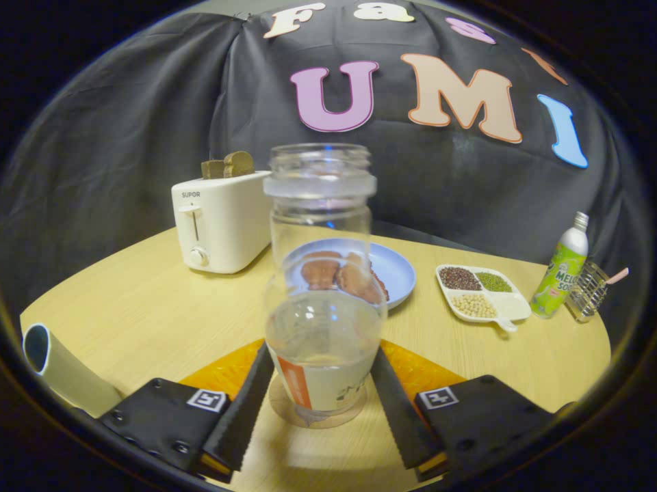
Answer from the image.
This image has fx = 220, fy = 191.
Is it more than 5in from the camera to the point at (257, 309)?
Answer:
Yes
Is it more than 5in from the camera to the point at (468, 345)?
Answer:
Yes
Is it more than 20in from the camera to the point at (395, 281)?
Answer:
No
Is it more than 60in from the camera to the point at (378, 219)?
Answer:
No
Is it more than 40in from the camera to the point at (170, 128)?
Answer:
No
